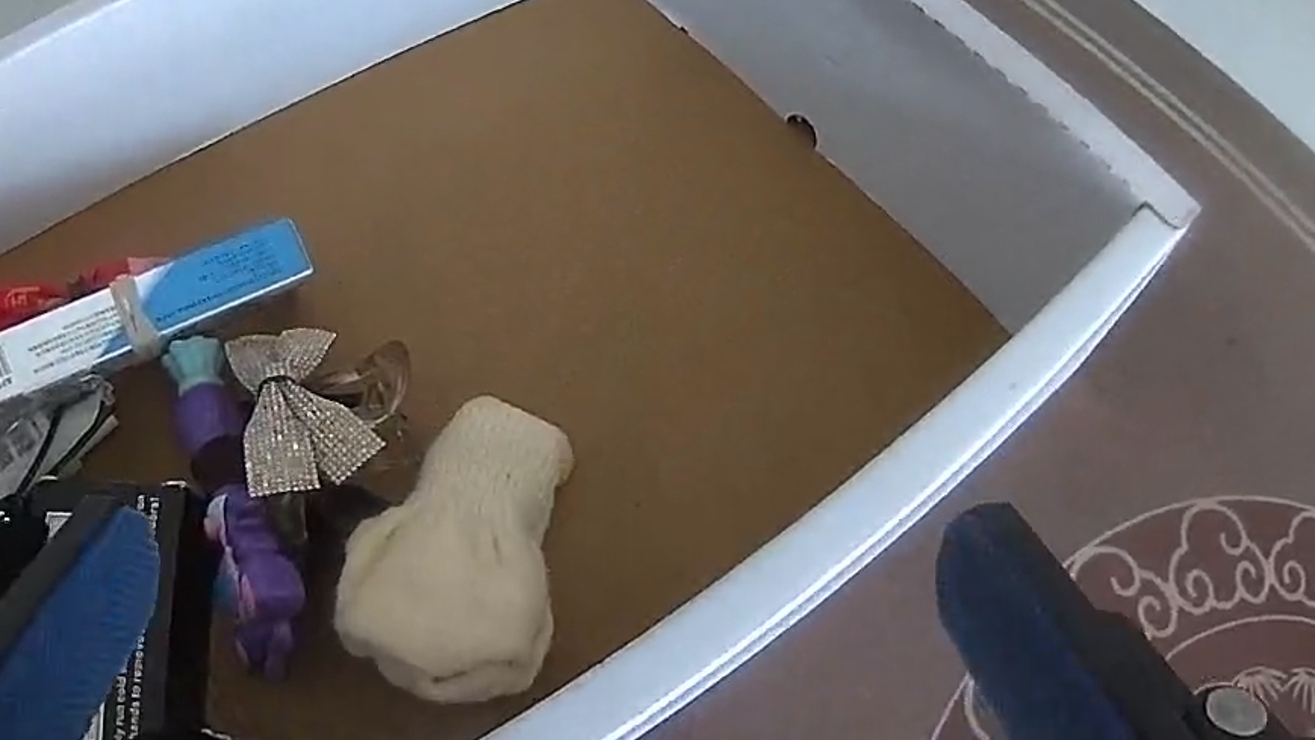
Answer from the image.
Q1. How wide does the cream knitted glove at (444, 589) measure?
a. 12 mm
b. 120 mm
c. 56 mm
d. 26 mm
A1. c

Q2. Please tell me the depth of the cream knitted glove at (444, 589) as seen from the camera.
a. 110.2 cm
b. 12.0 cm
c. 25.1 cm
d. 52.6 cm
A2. c

